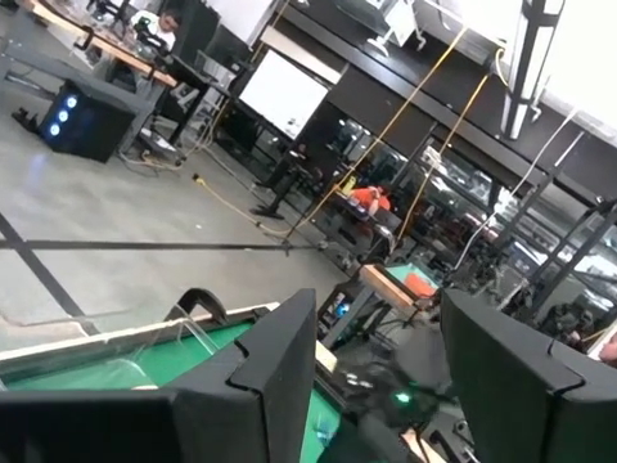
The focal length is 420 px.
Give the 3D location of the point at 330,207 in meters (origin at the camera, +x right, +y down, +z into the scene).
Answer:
(0.271, -0.273, 4.814)

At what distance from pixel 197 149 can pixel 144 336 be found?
191.41 inches

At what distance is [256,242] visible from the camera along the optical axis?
3863mm

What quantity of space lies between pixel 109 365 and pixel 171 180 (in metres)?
3.511

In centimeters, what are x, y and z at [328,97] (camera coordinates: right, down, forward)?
(25.9, -166.2, 516.7)

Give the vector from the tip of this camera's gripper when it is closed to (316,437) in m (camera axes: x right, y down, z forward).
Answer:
(-0.003, 0.330, 0.594)

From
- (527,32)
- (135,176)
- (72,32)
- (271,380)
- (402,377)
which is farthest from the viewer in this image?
(135,176)

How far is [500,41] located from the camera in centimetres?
387.5

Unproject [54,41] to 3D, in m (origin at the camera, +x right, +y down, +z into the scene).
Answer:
(-1.752, -1.315, 3.023)

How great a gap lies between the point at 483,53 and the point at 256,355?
5.220 meters

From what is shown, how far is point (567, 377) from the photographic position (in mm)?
59

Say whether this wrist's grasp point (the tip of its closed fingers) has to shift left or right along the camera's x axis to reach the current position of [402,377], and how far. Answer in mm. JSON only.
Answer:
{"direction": "right", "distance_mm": 88}

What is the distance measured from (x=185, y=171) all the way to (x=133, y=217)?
1576 mm

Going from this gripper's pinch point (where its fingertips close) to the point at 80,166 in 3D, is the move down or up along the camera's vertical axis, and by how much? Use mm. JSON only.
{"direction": "up", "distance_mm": 475}

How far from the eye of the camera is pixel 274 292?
125.46 inches

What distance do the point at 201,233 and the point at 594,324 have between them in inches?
165.64

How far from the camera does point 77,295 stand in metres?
1.925

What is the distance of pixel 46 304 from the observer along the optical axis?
69.88 inches

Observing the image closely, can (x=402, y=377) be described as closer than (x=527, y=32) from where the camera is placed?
Yes

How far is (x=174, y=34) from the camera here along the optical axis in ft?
12.010

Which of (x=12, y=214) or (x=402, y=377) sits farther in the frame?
(x=12, y=214)

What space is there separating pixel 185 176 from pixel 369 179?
2053mm

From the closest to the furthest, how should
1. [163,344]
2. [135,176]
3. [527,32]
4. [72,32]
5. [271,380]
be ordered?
[271,380], [163,344], [527,32], [72,32], [135,176]

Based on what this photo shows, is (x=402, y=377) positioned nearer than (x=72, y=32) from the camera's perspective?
Yes

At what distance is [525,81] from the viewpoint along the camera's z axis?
2.700m

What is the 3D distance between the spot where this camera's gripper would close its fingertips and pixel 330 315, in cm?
271.3

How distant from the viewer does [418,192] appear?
475.1 centimetres
